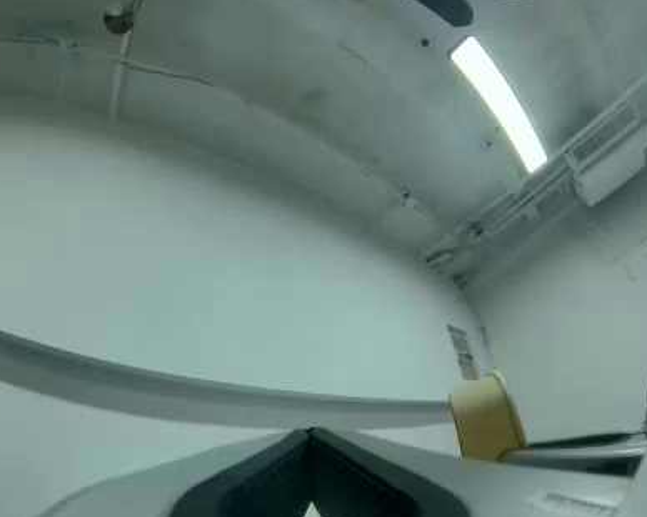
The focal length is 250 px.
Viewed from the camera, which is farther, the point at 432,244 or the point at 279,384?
the point at 432,244

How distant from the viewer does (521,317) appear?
2.525 metres

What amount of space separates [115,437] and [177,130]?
1.892 meters

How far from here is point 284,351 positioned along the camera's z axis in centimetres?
112.1

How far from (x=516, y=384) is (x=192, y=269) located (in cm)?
330.9

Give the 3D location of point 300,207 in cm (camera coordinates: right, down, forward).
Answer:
(-17.1, -39.8, 197.1)

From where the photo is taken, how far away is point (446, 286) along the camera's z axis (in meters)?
2.892

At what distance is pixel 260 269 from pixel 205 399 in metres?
0.726

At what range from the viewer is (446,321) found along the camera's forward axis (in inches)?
92.55

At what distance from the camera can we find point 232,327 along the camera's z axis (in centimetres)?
103.8

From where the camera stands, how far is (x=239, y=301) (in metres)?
1.145

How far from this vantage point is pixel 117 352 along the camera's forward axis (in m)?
0.690

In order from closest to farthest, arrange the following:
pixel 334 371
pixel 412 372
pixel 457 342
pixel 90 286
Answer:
pixel 90 286 → pixel 334 371 → pixel 412 372 → pixel 457 342

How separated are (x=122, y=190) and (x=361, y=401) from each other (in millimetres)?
1751

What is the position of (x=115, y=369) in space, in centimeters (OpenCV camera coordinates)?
(-81.1, 40.2, 72.5)

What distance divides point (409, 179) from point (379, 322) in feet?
4.529

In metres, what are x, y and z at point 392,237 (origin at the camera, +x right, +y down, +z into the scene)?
(0.704, -0.222, 2.584)

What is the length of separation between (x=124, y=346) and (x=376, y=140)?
2.155m

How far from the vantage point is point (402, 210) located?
232.7 cm

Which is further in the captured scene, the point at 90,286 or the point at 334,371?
the point at 334,371

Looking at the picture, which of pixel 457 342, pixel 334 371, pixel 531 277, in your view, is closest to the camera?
pixel 334 371

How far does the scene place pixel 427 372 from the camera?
1.691m

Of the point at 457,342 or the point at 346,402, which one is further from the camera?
the point at 457,342
